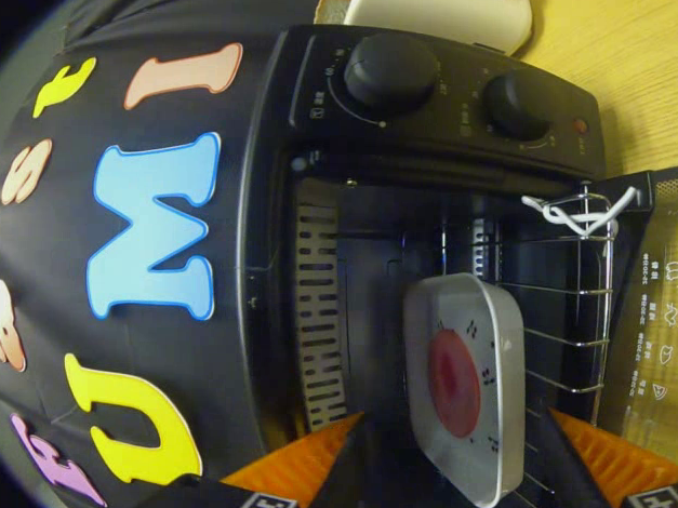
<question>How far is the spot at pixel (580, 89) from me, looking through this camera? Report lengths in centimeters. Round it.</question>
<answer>About 14 cm</answer>
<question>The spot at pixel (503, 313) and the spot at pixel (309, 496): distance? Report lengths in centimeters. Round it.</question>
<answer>About 12 cm</answer>
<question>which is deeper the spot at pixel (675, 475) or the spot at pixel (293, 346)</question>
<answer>The spot at pixel (293, 346)</answer>
